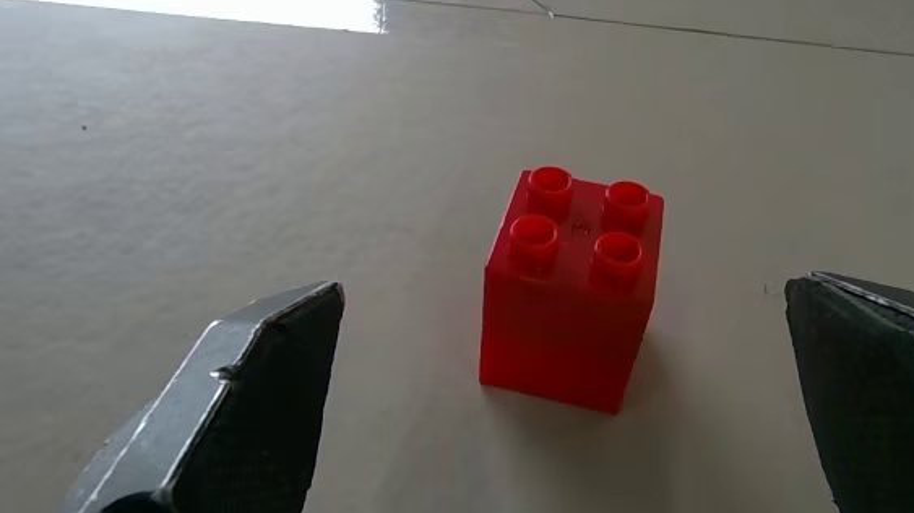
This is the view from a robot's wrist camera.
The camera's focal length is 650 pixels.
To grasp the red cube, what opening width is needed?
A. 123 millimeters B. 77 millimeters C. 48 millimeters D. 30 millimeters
D. 30 millimeters

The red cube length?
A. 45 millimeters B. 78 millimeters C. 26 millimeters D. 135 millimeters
A. 45 millimeters

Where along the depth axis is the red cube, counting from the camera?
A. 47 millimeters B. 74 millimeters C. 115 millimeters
C. 115 millimeters

